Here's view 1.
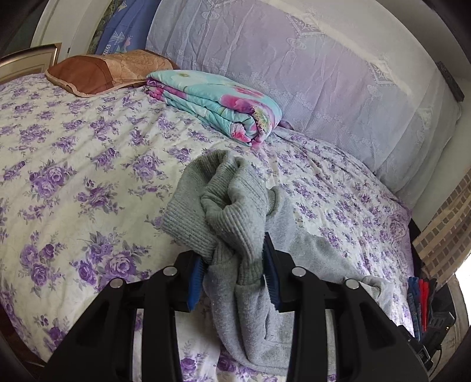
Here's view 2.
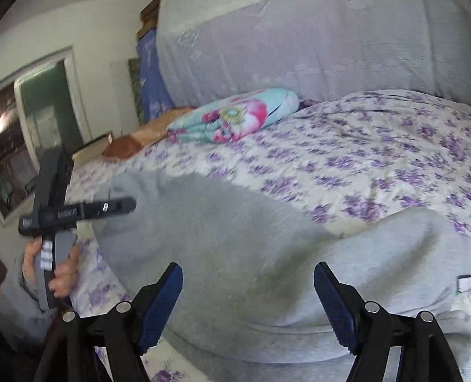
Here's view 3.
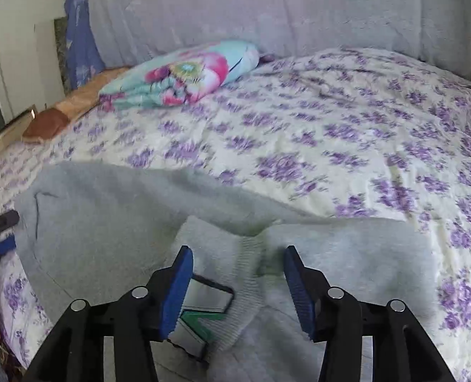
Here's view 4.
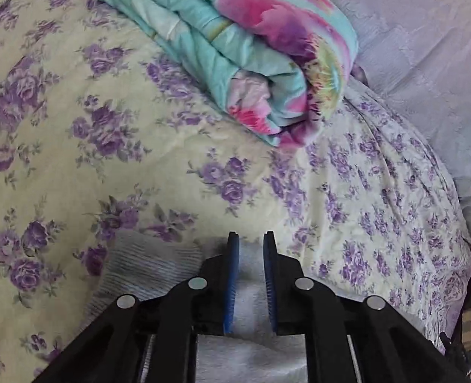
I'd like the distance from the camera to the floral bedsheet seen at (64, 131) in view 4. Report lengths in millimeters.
124 mm
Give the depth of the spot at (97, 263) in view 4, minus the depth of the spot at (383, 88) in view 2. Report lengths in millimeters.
-429 mm
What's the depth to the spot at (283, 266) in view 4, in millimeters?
93 mm
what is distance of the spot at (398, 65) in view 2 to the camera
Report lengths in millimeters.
452 mm
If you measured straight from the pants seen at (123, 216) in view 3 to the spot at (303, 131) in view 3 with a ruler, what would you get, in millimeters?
309 mm
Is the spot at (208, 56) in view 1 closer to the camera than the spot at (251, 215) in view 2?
no
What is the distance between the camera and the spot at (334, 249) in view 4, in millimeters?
255 mm
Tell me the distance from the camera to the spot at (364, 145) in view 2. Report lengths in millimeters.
493 mm
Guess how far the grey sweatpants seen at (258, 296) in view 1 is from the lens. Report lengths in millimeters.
99 mm
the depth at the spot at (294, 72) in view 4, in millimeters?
177 mm
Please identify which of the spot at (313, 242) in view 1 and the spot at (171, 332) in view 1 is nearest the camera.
the spot at (171, 332) in view 1
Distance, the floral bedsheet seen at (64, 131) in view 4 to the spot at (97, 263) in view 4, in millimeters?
90 mm
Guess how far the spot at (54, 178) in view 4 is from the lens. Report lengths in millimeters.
113 mm
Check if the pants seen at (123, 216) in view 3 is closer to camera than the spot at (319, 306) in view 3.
no
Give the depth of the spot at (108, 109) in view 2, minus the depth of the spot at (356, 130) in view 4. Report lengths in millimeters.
1145 mm
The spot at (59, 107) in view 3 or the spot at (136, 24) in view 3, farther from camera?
the spot at (136, 24) in view 3
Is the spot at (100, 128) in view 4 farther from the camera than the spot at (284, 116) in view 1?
no
